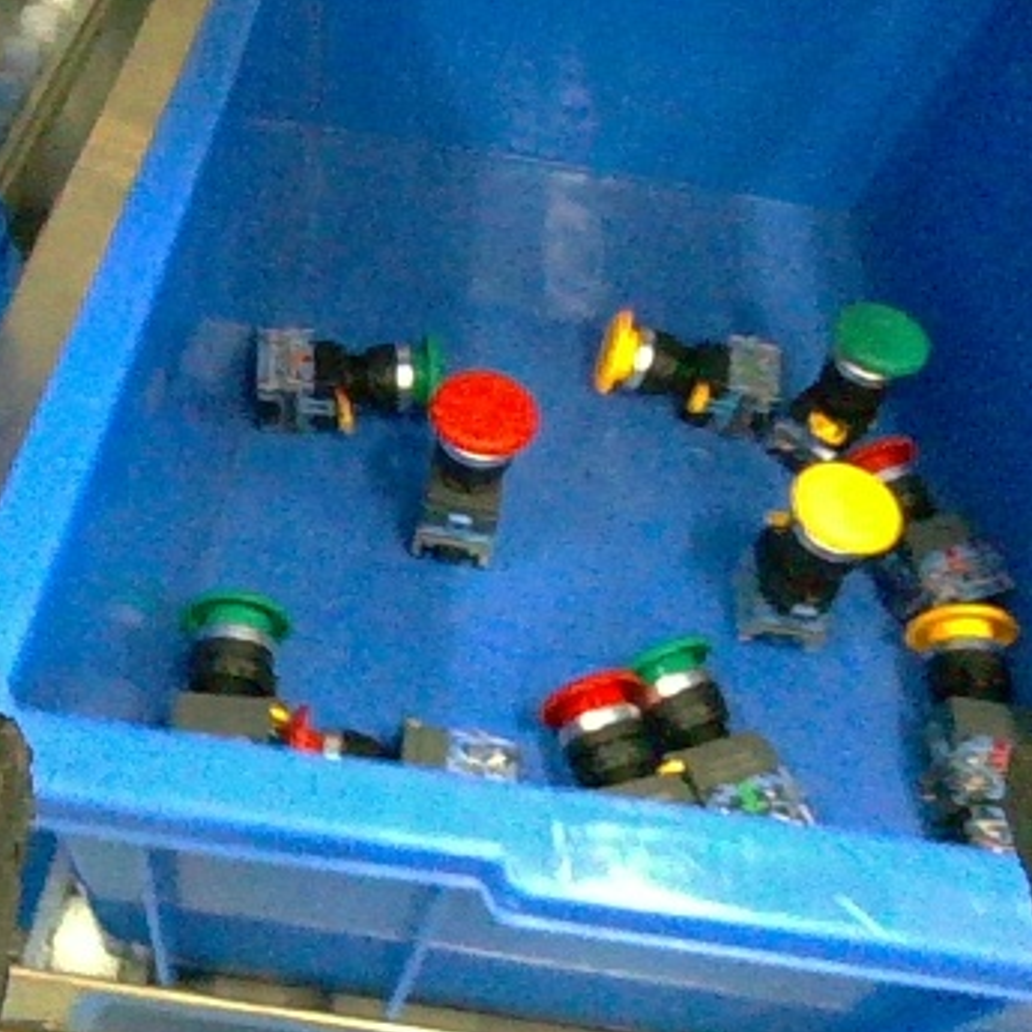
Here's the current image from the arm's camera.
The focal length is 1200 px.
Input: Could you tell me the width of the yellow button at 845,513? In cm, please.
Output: About 4.0 cm.
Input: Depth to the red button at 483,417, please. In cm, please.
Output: About 42.5 cm from the camera.
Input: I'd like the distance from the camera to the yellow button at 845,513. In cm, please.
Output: I'd estimate 41.4 cm.
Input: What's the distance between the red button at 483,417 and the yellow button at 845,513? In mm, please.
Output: About 130 mm, straight-line.
